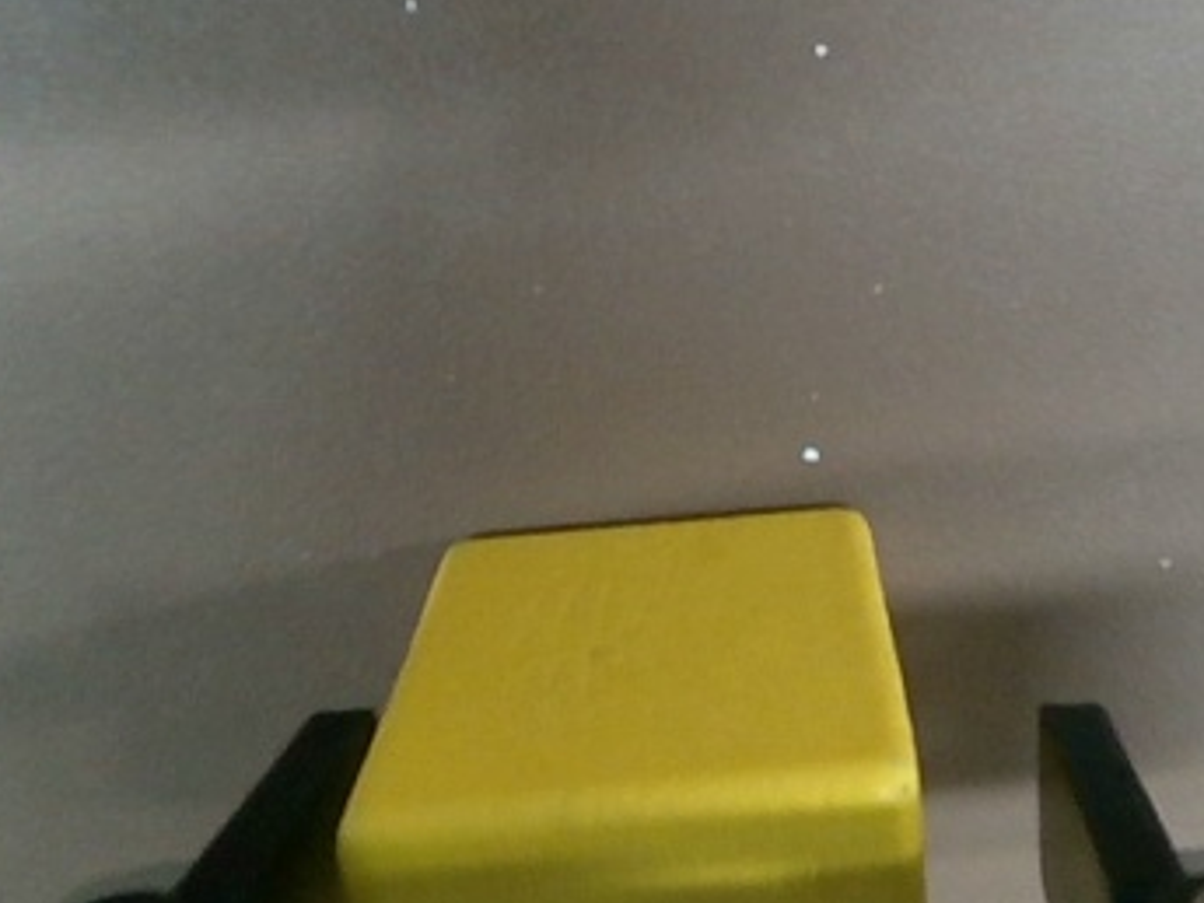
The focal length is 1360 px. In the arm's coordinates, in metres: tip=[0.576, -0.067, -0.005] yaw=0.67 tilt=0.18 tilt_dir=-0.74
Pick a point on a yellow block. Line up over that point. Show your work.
Yellow block: pixel (631, 834)
Spot straight below the gripper: (710, 753)
Gap right in the image ~ -0.005 m
Gap up in the image ~ 0.022 m (as if seen from straight overhead; perspective puts the point's pixel below the landing spot)
Image right, in the arm's axes = (cos(yaw), sin(yaw)) = (cos(0.67), sin(0.67)) = (0.784, 0.621)
Image up, in the arm's axes = (-sin(yaw), cos(yaw)) = (-0.621, 0.784)
Move = gap right * image right + gap up * image up = -0.005 * (0.784, 0.621) + 0.022 * (-0.621, 0.784) = (-0.018, 0.014) m
Target = tip + move = (0.576, -0.067) + (-0.018, 0.014) = (0.558, -0.053) m
Distance to move = sqrt((-0.018)**2 + 0.014**2) = 0.023 m
Lined up before the move (within 0.02 m)? 0.023 >= 0.02, so no
